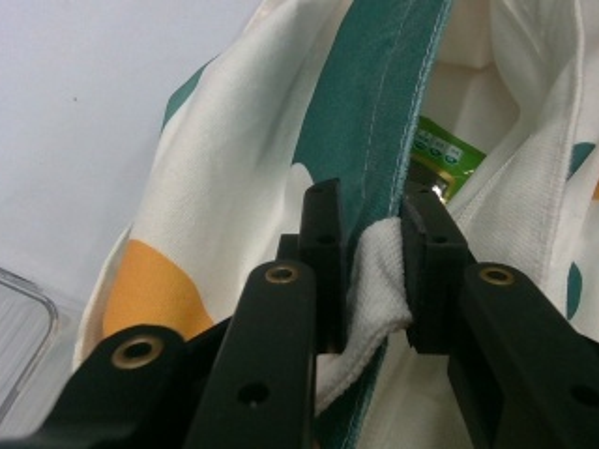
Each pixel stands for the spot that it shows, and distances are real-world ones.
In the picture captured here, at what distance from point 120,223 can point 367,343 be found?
0.633ft

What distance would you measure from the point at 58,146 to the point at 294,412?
0.843 ft

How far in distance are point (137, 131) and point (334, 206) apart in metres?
0.198

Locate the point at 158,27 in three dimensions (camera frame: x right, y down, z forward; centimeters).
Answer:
(-9.5, -13.4, 28.6)

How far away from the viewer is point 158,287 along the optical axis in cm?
13.7

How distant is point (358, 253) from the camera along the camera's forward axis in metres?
0.095

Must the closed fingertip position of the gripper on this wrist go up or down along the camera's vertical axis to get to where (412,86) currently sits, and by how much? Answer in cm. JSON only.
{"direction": "up", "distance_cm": 3.1}

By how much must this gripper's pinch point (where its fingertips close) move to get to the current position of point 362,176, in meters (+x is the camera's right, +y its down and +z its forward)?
(0.002, -0.008, 0.002)

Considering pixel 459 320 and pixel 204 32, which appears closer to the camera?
pixel 459 320

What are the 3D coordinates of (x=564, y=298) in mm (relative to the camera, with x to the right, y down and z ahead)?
(142, 40, 204)

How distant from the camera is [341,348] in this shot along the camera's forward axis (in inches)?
3.34

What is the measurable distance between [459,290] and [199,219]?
0.105 m

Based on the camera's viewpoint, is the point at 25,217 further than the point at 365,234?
Yes

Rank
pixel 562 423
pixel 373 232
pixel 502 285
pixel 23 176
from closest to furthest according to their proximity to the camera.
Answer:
pixel 562 423, pixel 502 285, pixel 373 232, pixel 23 176

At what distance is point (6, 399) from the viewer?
8.09 inches

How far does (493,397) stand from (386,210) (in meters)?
0.048

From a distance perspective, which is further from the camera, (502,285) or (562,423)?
(502,285)

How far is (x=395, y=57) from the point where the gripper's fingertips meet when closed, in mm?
47

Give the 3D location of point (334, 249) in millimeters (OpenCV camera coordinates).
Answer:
(7, 5, 83)

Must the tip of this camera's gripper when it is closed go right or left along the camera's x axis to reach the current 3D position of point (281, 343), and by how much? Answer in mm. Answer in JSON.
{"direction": "left", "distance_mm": 18}

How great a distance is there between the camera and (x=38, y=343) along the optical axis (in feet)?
0.703

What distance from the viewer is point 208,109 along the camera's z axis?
16.9 cm

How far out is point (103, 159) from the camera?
0.820 feet

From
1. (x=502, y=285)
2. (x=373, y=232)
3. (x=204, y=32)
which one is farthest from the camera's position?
(x=204, y=32)

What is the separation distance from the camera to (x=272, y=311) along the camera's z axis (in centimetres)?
6.7

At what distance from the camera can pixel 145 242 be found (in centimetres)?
14.2

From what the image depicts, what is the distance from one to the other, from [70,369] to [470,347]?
206mm
